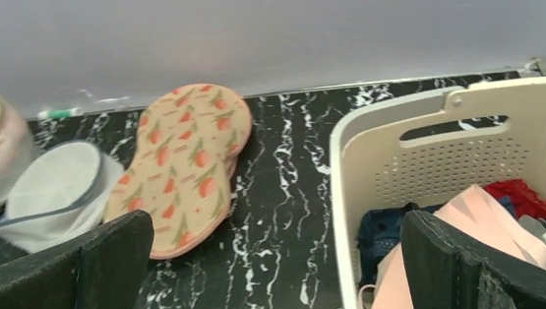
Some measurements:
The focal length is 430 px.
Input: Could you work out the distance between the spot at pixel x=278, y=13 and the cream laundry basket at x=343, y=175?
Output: roughly 370 millimetres
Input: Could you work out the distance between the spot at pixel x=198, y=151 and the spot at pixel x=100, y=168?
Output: roughly 153 millimetres
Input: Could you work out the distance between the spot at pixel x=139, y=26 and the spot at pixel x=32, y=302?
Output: roughly 680 millimetres
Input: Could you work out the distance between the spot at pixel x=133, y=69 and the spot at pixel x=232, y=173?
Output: roughly 282 millimetres
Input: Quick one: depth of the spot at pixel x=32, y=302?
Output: 81 millimetres from the camera.
